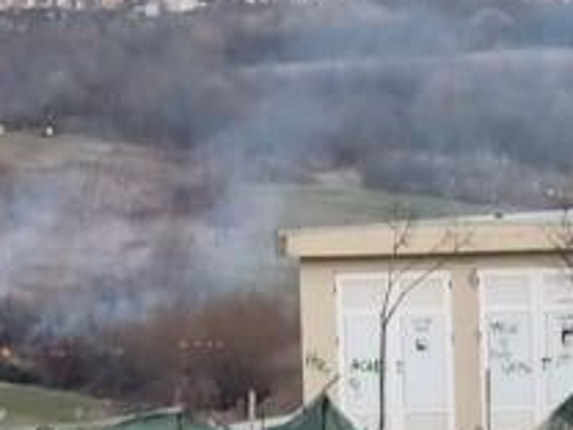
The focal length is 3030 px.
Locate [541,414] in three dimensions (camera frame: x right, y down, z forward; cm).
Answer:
(334, 262, 3967)

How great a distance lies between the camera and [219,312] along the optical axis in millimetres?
68664

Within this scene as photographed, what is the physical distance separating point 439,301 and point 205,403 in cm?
2238

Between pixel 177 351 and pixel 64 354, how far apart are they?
3.96 meters

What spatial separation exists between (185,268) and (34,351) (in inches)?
351

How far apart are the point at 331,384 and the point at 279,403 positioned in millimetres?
20012

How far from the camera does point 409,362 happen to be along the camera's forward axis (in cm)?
4045

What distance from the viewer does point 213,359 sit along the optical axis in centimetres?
6553

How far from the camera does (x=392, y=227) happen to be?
4098 centimetres

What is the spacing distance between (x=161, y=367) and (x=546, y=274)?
1109 inches

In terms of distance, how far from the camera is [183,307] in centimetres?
7232

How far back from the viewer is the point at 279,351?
65991 millimetres

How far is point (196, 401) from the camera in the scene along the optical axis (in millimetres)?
62115

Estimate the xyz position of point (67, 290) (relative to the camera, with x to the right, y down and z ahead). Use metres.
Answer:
(-5.75, 1.99, 79.85)

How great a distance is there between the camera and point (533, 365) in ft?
131

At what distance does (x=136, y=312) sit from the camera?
244 feet

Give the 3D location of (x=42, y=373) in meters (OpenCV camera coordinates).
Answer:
(-5.55, 3.61, 69.25)
